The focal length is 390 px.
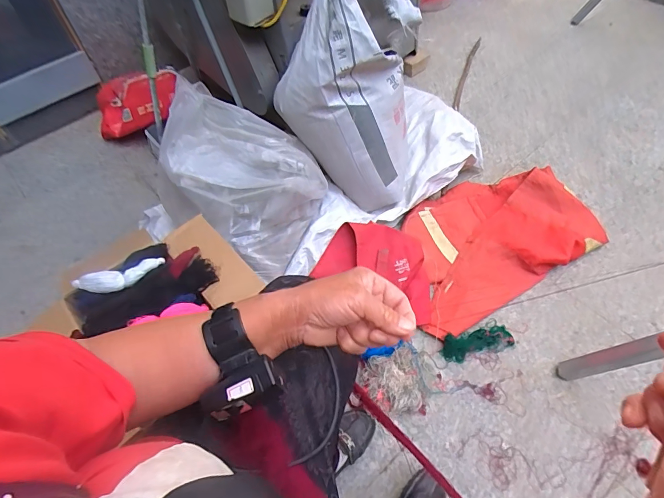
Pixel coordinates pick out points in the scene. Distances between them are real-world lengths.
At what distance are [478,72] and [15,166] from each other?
1.663 meters

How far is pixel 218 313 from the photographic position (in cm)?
36.2

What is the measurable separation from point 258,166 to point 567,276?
32.67 inches

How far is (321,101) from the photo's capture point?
0.860 metres

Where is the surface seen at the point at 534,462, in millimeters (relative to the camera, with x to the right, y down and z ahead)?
(400, 422, 775)

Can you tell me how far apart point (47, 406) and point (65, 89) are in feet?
4.122

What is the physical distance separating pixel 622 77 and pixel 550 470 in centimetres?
156.9

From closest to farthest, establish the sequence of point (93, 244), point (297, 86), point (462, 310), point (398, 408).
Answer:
point (398, 408), point (297, 86), point (462, 310), point (93, 244)

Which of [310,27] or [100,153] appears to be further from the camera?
[100,153]

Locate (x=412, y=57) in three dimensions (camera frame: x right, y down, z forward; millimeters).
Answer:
(304, -725, 1481)

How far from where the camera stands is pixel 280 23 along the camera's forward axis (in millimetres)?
963

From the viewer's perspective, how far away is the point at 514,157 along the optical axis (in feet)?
4.131

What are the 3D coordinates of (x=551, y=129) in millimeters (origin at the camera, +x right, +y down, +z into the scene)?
(741, -404, 1323)

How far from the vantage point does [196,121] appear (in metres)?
0.929

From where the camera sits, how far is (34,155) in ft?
4.066

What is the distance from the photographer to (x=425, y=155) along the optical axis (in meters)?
1.106

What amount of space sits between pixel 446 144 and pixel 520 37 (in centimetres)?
98.4

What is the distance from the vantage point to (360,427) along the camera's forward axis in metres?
0.782

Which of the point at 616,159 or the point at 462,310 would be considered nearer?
the point at 462,310

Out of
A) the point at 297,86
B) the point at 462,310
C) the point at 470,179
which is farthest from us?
the point at 470,179

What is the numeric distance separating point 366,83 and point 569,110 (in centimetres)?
93.4

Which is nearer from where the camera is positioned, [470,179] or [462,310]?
[462,310]

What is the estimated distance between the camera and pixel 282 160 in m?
0.883
